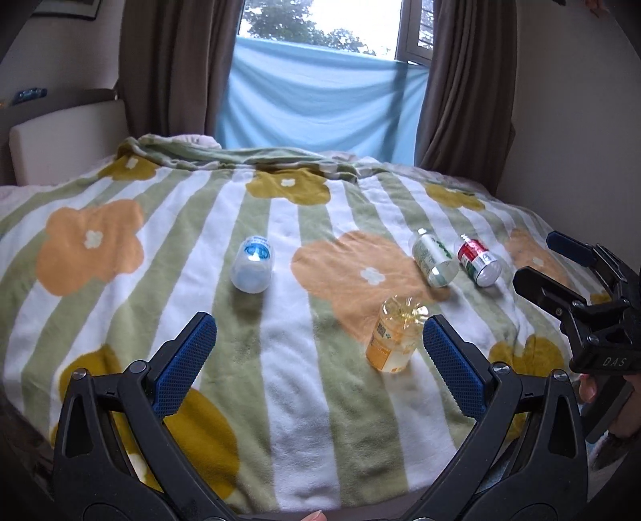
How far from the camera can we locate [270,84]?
1.02 metres

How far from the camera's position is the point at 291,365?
10.08 inches

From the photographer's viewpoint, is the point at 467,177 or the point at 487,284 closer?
the point at 487,284

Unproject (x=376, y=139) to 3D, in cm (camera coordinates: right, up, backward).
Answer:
(30.7, 58.3, -124.9)

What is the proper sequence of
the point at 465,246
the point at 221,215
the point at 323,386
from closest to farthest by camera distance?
the point at 323,386
the point at 465,246
the point at 221,215

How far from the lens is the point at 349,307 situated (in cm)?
35.2

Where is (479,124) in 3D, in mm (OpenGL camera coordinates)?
(900, 688, -1064)

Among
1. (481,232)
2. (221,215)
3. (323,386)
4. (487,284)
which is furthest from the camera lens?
(481,232)

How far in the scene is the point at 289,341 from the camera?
0.28 meters

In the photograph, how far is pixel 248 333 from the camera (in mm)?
286

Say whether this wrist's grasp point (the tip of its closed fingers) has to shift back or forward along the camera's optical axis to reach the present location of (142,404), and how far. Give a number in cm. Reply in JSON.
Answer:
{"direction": "back", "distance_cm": 8.5}

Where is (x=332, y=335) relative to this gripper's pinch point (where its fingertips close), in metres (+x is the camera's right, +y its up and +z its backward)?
(0.015, -0.082, -0.176)

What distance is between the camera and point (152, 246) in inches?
15.23

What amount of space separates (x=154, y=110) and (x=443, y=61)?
56.03 inches

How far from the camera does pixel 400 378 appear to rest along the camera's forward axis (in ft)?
0.84

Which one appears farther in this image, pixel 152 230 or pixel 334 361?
pixel 152 230

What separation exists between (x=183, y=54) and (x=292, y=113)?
2.060 ft

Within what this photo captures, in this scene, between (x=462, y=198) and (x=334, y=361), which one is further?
(x=462, y=198)

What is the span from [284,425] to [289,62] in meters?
1.33

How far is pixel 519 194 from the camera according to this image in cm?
102.1

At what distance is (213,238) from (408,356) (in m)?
0.39

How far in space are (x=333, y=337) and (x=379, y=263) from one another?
204mm

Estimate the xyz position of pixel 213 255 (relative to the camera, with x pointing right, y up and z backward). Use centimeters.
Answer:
(-18.9, -1.8, -40.5)

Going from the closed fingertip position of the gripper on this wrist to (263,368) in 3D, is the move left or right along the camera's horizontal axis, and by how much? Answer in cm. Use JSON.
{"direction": "left", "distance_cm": 6.4}

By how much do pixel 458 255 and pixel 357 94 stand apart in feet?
3.36

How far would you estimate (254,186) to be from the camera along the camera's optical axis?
0.65 metres

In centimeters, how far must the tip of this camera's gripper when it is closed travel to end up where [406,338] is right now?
15.3
